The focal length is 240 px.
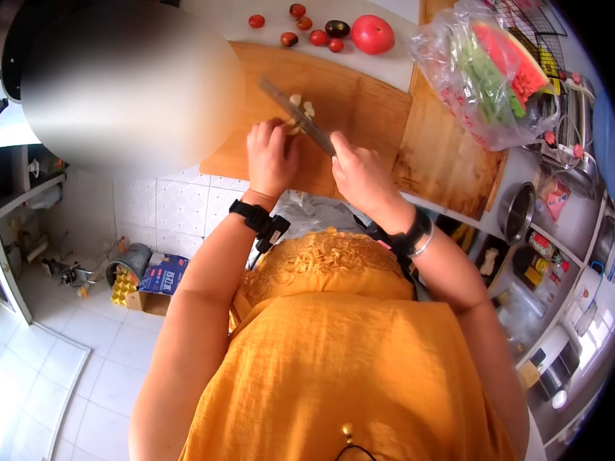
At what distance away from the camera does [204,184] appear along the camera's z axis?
1096 mm

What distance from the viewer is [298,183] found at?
433mm

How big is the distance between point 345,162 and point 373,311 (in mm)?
177

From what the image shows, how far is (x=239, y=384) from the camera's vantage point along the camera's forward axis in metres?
0.148

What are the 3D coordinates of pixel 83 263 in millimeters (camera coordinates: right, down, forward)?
(-1239, 183, 865)

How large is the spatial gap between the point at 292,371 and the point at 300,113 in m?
0.364

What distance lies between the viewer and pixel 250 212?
0.344 meters

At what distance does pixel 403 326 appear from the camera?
0.651 feet

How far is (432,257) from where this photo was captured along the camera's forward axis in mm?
280

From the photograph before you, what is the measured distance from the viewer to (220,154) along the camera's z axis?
0.379m

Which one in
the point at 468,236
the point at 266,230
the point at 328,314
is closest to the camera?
the point at 328,314

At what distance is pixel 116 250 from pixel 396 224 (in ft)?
4.691

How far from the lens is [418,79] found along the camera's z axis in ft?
1.196

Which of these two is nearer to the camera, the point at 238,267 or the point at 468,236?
the point at 238,267

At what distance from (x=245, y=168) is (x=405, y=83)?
35.9 cm

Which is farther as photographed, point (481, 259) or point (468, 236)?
point (468, 236)

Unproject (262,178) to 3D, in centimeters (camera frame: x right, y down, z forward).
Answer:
(-6.7, -7.9, 34.8)

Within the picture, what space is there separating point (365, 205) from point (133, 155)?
121.1 cm

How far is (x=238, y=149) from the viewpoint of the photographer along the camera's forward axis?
1.250 feet

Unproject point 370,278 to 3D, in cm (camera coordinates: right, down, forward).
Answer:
(8.5, 6.2, 30.2)

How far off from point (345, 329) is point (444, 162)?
0.456 metres

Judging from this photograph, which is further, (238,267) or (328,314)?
(238,267)

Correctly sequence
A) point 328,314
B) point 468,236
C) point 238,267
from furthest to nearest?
1. point 468,236
2. point 238,267
3. point 328,314
